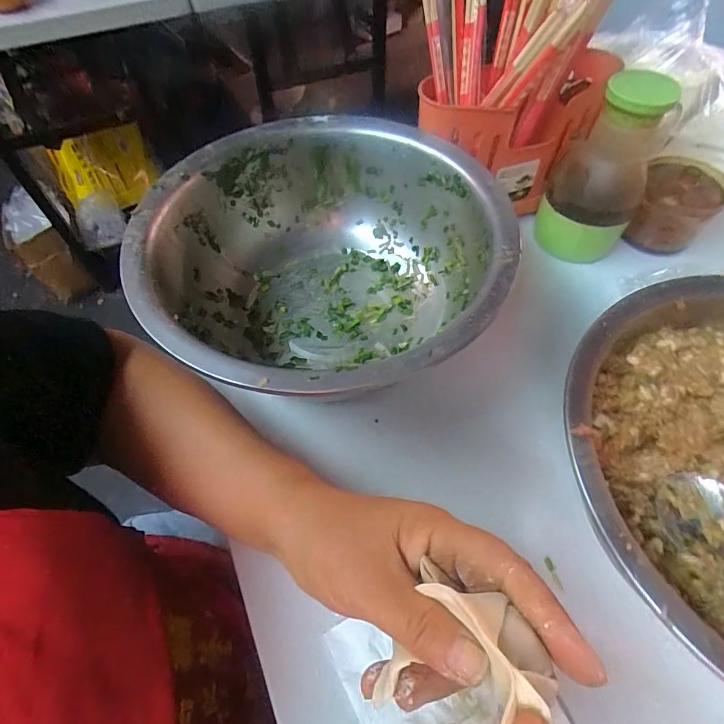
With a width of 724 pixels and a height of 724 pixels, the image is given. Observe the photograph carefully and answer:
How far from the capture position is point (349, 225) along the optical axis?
1.457ft

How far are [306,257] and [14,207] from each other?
1.183 metres

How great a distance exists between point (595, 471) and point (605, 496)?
13 mm

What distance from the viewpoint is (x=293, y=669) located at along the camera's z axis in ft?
0.868

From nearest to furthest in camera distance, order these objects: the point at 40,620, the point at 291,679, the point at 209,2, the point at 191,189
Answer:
the point at 40,620 < the point at 291,679 < the point at 191,189 < the point at 209,2

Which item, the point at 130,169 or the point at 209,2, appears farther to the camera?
the point at 130,169

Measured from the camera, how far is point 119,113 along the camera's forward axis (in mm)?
1114

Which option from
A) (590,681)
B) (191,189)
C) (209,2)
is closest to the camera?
(590,681)

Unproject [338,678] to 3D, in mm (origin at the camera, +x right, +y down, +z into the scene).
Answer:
(-14, 190, 261)

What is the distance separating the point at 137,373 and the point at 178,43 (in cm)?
106.9

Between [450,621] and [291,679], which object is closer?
[450,621]

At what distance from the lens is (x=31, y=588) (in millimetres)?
210

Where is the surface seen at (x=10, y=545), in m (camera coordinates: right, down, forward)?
(-0.169, 0.088, 0.210)

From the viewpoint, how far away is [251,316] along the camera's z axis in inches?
15.98

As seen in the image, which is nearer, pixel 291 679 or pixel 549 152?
pixel 291 679

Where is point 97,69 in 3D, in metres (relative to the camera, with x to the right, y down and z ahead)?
(-0.633, -0.700, 1.040)

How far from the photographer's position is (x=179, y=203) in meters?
0.354

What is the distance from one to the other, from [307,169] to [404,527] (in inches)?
13.75

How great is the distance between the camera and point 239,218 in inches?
16.16

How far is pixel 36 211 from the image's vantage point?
3.908 feet

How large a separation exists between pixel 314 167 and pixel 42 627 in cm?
39.4

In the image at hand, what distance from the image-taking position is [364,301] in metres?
0.415

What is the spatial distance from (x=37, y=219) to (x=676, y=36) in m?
1.434
